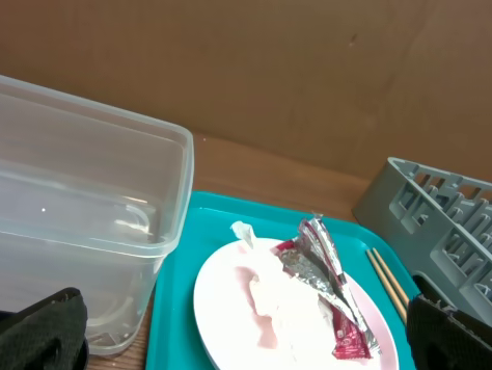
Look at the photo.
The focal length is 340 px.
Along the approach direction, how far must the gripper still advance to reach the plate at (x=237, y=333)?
12.3 cm
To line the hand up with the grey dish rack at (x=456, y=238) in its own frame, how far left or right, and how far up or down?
right 23.4 cm, down 14.5 cm
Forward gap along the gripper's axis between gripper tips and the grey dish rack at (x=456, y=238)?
24.4 cm
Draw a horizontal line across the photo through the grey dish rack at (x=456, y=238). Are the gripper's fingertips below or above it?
below
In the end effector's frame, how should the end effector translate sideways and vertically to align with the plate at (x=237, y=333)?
left 0.8 cm, down 15.4 cm
